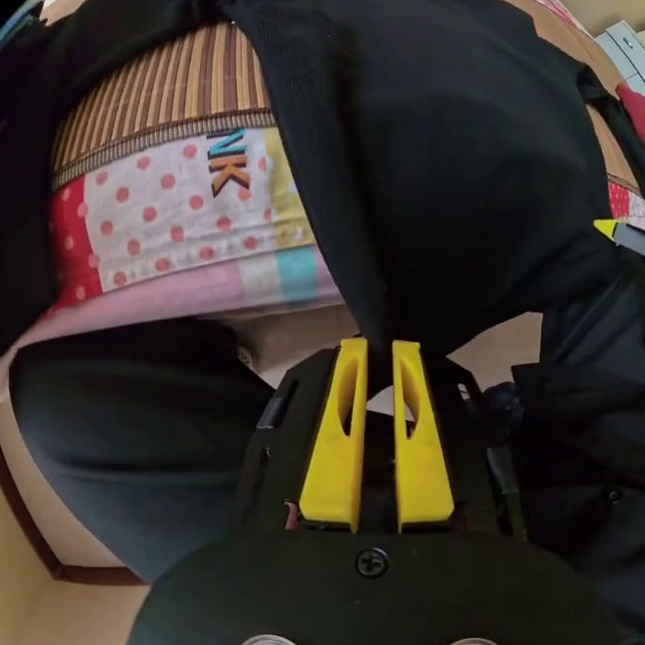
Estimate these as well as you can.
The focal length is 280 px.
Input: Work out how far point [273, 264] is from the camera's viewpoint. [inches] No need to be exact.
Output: 9 in
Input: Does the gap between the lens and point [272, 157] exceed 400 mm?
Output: No
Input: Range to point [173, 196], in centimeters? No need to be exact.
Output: 18 cm
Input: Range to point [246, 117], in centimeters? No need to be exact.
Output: 18 cm
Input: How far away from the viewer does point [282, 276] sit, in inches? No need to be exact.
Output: 10 in
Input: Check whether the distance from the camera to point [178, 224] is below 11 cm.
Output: No
